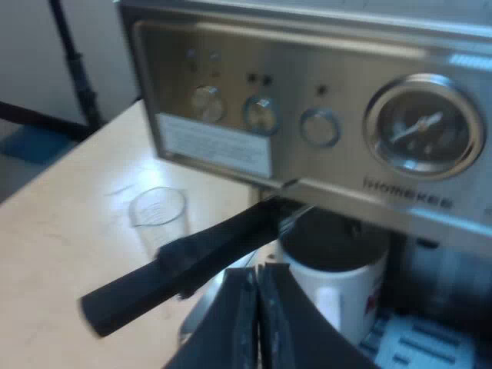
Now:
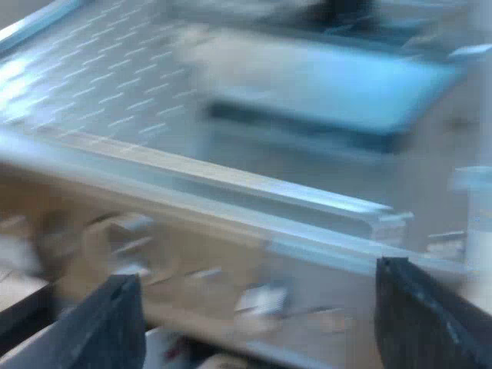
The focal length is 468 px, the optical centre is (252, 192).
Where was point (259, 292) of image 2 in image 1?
out of view
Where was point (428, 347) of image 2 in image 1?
on the gripper
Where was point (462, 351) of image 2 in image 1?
on the gripper
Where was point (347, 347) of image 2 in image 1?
out of view
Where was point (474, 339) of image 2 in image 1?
on the gripper
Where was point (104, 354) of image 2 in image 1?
on the gripper
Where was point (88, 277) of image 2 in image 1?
[328, 184]
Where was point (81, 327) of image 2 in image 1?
on the gripper
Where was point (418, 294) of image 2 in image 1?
on the gripper
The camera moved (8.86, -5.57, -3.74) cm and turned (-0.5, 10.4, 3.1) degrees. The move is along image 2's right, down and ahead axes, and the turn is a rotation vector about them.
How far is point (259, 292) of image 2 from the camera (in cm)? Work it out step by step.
Same point in image 1: out of view, so can't triangulate
Depth ~ 22.7 cm
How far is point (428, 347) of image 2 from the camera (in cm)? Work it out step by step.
Same point in image 1: it moves with the camera, so can't triangulate
Depth ~ 9.4 cm
